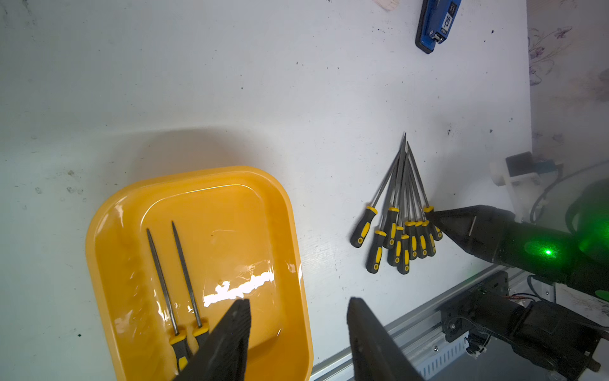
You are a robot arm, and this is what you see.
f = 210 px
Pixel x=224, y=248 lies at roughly 10.1 in from the camera.
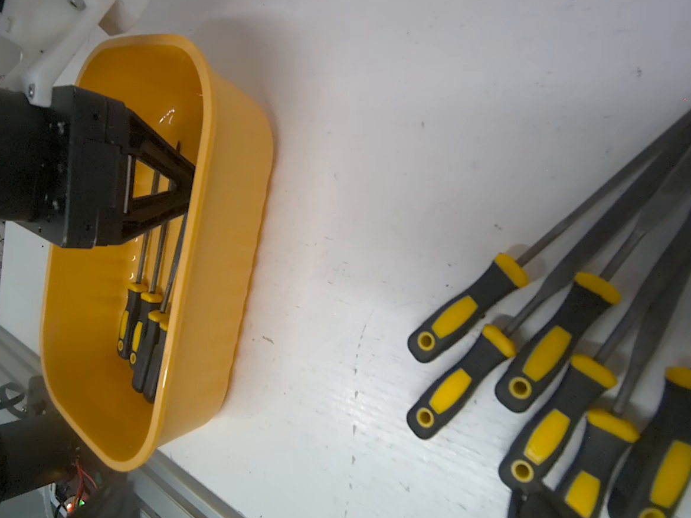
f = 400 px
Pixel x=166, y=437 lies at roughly 8.9 in from the camera.
